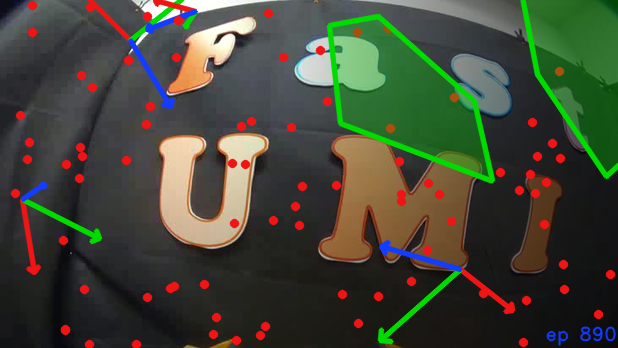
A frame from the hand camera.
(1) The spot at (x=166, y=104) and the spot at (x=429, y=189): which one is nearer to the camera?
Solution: spot at (x=429, y=189)
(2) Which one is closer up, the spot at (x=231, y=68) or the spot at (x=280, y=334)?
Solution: spot at (x=280, y=334)
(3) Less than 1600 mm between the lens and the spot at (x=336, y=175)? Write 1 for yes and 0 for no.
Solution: 1
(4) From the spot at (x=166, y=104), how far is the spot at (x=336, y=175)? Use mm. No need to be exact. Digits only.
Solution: 580
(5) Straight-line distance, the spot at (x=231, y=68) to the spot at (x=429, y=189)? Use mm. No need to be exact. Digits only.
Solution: 698
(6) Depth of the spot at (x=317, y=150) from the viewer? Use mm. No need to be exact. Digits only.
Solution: 691
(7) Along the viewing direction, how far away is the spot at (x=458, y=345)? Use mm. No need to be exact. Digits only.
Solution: 540
